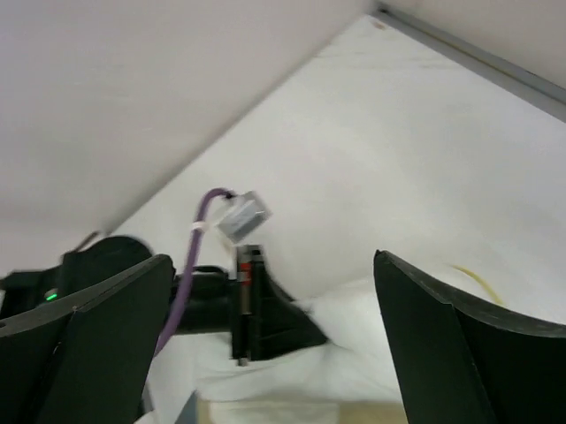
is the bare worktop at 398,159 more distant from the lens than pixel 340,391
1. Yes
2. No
1
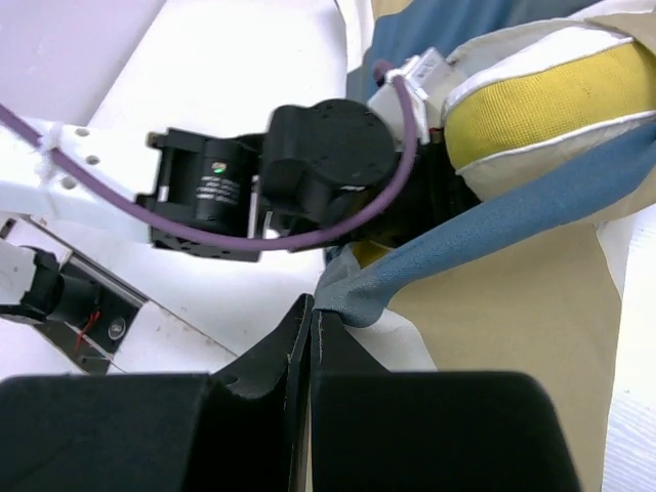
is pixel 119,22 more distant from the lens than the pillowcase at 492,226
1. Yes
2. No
1
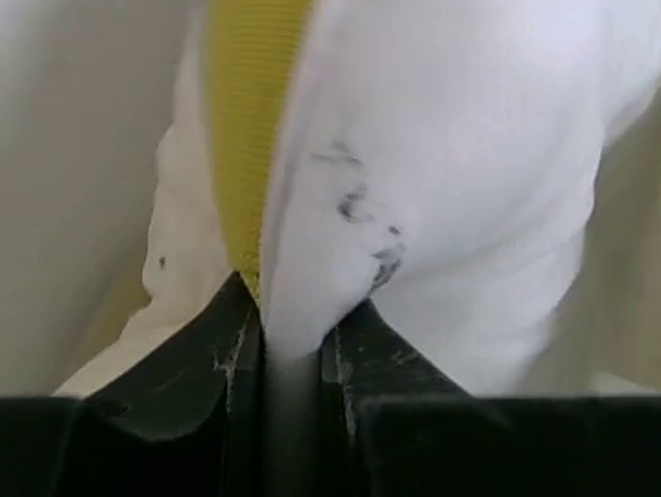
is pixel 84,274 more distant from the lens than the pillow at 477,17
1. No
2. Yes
2
